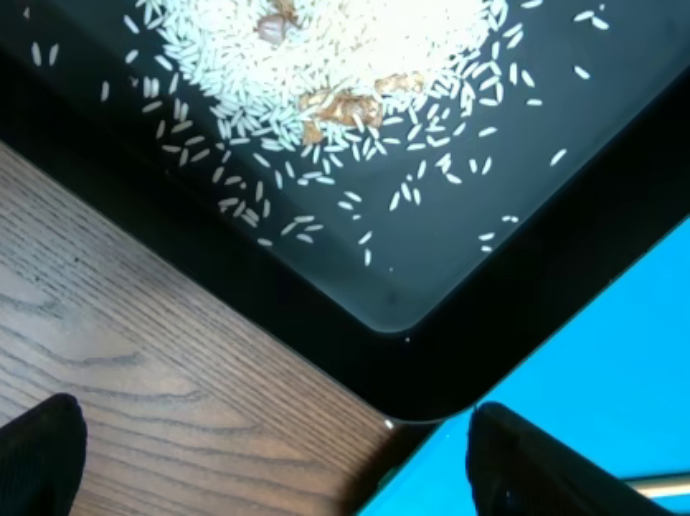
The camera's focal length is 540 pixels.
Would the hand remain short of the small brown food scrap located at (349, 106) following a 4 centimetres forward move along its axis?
yes
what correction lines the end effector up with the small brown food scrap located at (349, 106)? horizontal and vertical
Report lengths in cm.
right by 2.4 centimetres / up by 3.2 centimetres
